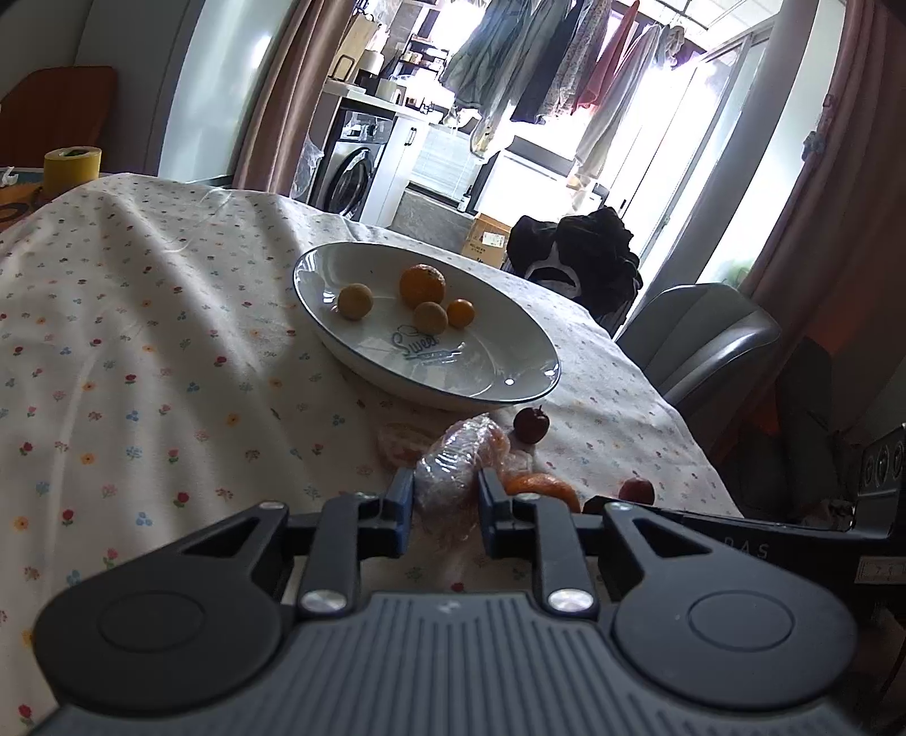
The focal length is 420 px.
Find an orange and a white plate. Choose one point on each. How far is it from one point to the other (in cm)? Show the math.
Orange: at (423, 282), depth ≈ 34.2 cm
White plate: at (501, 361), depth ≈ 33.4 cm
Gap in the image plane ≈ 9.1 cm
Depth gap = 34.2 - 33.4 = 0.8 cm
Distance = sqrt(gap in the image plane^2 + depth gap^2) = sqrt(9.1^2 + 0.8^2) = 9.1 cm
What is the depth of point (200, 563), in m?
0.062
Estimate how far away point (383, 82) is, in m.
1.617
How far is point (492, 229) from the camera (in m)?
2.391
